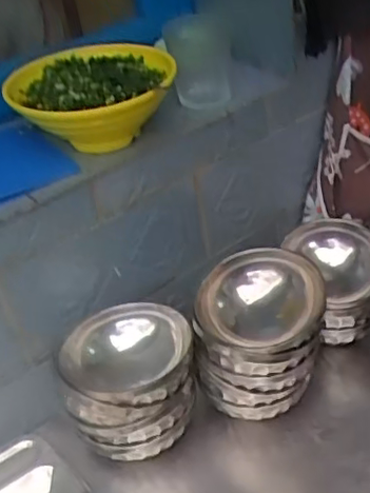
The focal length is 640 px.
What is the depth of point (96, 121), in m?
0.680
